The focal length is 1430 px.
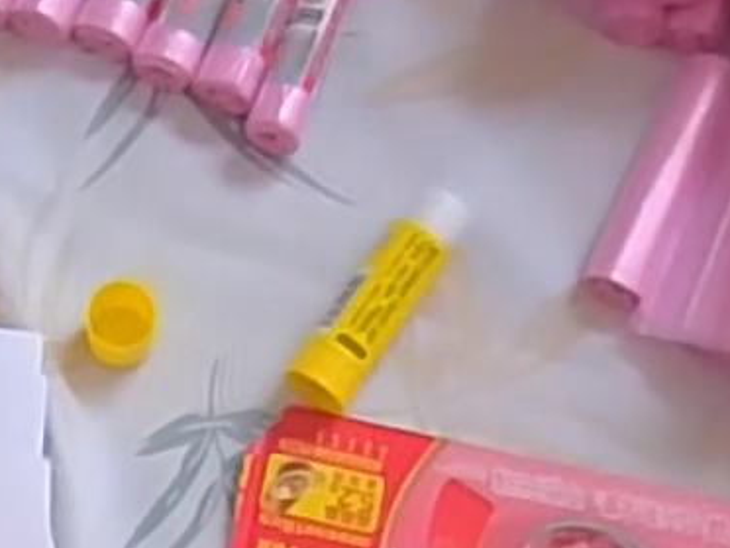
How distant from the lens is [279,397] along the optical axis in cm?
60.5

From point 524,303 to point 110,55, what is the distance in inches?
8.54

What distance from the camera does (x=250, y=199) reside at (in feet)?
2.098

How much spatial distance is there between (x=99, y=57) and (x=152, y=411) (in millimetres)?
168

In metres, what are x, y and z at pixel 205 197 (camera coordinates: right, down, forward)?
(-0.072, -0.034, 0.637)

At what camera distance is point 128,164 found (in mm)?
635

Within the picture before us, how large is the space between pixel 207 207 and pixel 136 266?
0.043 metres

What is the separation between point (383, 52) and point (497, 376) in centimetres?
16.0

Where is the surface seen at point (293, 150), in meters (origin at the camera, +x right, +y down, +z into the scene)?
(-0.033, -0.056, 0.645)

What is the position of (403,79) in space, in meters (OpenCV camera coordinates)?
(0.016, -0.090, 0.668)

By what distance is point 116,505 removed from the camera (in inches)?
22.72

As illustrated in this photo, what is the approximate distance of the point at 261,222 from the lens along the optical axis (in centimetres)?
63.5

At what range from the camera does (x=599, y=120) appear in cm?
66.6

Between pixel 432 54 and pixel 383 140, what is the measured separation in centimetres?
5.3

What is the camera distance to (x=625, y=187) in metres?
0.649

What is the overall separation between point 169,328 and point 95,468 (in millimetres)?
69

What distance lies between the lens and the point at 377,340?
1.966 feet

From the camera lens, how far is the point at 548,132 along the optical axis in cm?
66.2
